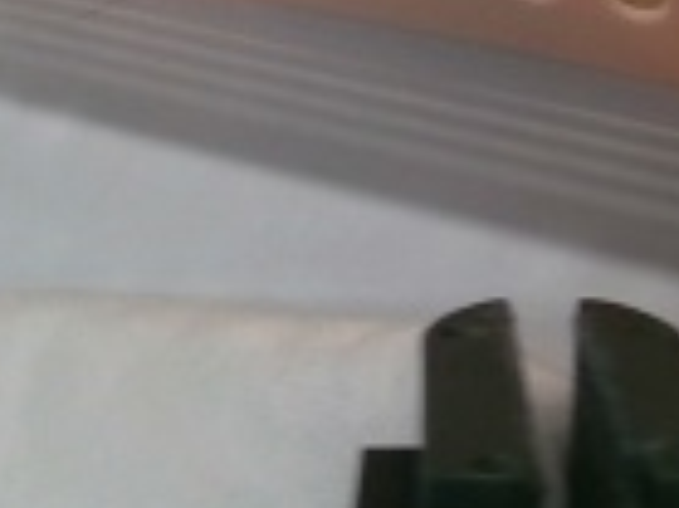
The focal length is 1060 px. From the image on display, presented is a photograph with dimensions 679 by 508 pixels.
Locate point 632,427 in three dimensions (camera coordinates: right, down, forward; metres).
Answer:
(0.023, 0.014, 0.081)

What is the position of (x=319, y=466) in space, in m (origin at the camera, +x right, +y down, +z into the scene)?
(-0.002, 0.030, 0.148)

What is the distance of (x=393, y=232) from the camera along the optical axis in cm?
16.2

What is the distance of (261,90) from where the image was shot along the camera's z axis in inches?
7.17

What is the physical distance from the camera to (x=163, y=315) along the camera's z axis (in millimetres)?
168

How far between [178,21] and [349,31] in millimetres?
33

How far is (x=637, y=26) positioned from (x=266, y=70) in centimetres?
6.5

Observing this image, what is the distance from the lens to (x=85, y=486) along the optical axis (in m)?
0.159

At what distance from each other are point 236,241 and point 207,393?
25 millimetres

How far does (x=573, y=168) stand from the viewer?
0.158 meters

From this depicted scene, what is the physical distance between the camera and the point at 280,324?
16.1 centimetres

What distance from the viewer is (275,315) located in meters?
0.162

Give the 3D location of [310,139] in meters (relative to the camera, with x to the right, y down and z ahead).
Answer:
(-0.004, -0.018, 0.175)

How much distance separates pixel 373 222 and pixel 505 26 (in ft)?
0.117

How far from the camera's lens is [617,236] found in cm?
15.1

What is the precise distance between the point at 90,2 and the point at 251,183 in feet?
0.178

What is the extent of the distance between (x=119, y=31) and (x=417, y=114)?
0.198ft

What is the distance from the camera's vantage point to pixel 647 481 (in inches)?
2.91
